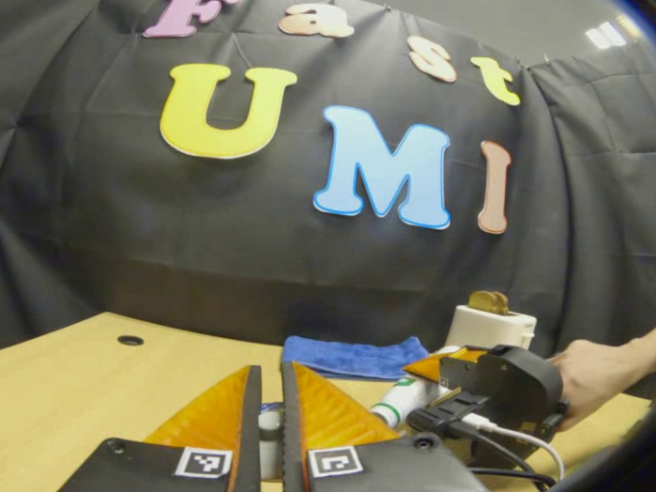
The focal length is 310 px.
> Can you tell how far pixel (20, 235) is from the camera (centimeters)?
In camera coordinates, pixel (20, 235) has a depth of 51.7 cm.
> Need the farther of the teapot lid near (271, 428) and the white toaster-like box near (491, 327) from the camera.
Out of the teapot lid near (271, 428) and the white toaster-like box near (491, 327), the one further from the camera is the white toaster-like box.
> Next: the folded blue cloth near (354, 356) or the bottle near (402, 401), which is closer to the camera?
When the folded blue cloth near (354, 356) and the bottle near (402, 401) are compared by distance to the camera, the closer is the bottle.
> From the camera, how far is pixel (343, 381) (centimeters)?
From the viewpoint of this photo, pixel (343, 381) is 56.3 cm away.
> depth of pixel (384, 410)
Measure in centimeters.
From the viewpoint of this photo, pixel (384, 410) is 23.4 cm away.
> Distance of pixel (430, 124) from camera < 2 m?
Yes
